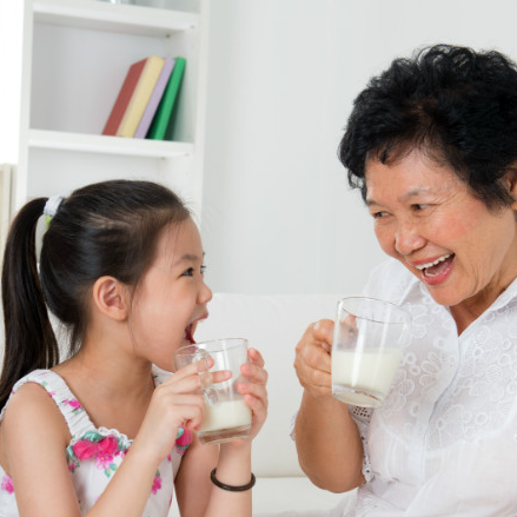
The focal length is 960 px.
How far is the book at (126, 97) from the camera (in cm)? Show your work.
Edges: (140, 60), (108, 135)
True size ≈ 31.2 cm
Apparent size = √((140 - 108)² + (135 - 60)²) = 82 px
Distance = focal length × true size / apparent size = 960 × 31.2 / 82 = 365.3 cm
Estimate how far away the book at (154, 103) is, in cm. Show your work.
Edges: (172, 57), (139, 138)
True size ≈ 33.1 cm
Apparent size = √((172 - 139)² + (138 - 57)²) = 87 px
Distance = focal length × true size / apparent size = 960 × 33.1 / 87 = 365.2 cm
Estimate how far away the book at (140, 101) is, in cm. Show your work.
Edges: (156, 55), (124, 137)
True size ≈ 32.9 cm
Apparent size = √((156 - 124)² + (137 - 55)²) = 88 px
Distance = focal length × true size / apparent size = 960 × 32.9 / 88 = 358.9 cm
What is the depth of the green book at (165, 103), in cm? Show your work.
Edges: (184, 58), (154, 140)
True size ≈ 33.0 cm
Apparent size = √((184 - 154)² + (140 - 58)²) = 87 px
Distance = focal length × true size / apparent size = 960 × 33.0 / 87 = 364.1 cm
